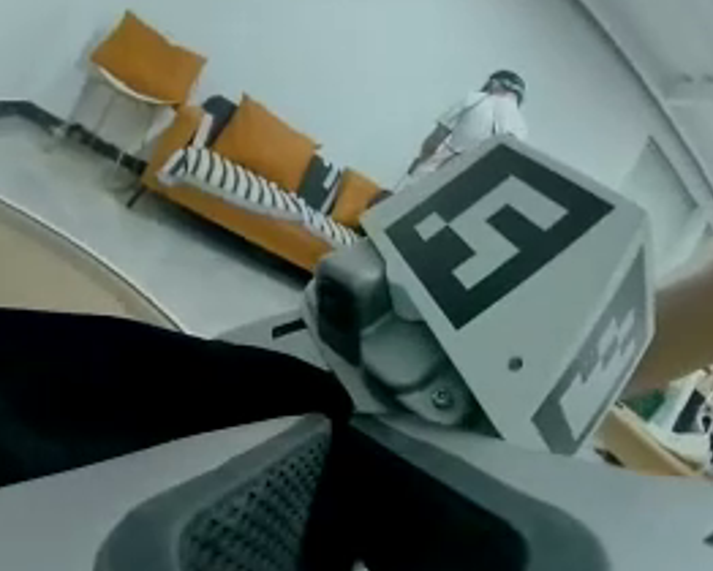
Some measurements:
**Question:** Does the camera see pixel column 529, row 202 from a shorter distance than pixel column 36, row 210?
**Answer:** yes

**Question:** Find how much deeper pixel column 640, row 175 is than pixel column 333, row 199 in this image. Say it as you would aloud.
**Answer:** ninety centimetres

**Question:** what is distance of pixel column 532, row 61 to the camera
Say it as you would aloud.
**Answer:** two hundred fifty-six centimetres

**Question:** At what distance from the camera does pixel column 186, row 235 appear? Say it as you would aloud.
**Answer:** one hundred eighty-three centimetres

